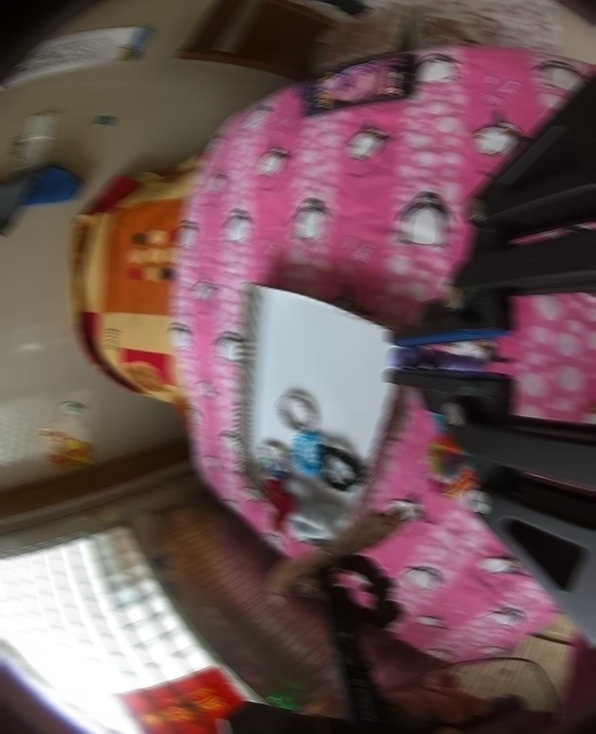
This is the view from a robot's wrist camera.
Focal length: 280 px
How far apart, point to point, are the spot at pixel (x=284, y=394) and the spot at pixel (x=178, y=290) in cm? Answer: 29.9
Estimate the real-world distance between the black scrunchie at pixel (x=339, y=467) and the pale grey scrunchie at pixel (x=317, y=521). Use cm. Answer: 8.2
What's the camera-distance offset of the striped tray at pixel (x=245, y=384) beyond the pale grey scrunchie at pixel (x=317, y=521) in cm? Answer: 7.5
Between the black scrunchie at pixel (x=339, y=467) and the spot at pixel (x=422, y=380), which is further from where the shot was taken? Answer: black scrunchie at pixel (x=339, y=467)
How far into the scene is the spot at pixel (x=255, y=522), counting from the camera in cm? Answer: 52.9
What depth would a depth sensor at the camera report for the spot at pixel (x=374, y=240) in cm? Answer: 25.5
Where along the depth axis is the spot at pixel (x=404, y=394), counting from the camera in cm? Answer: 25.7
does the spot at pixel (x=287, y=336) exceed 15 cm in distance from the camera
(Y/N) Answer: Y
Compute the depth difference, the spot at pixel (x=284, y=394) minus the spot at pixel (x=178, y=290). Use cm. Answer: -8.5
